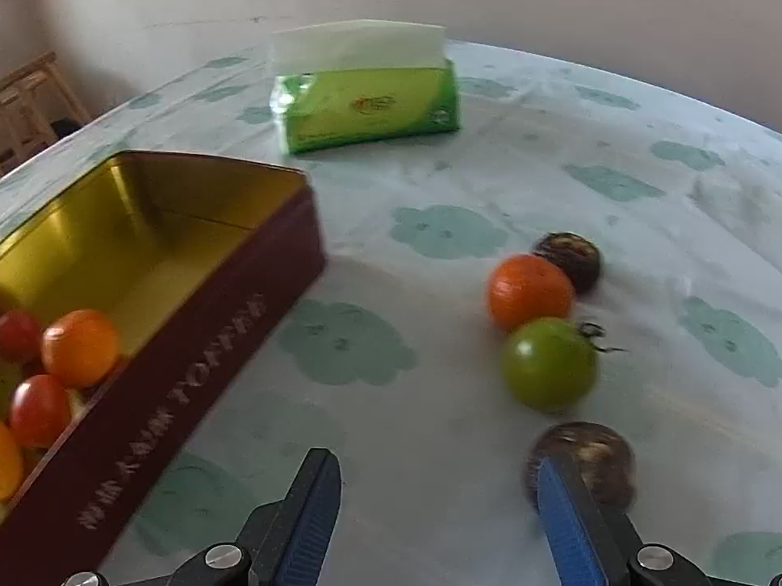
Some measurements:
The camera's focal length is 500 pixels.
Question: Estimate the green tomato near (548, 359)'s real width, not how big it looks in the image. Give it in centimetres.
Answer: 3.4

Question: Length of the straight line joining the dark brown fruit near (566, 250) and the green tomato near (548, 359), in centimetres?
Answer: 7.9

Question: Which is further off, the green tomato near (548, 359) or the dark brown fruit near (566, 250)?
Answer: dark brown fruit

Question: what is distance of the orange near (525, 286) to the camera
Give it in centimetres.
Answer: 20.1

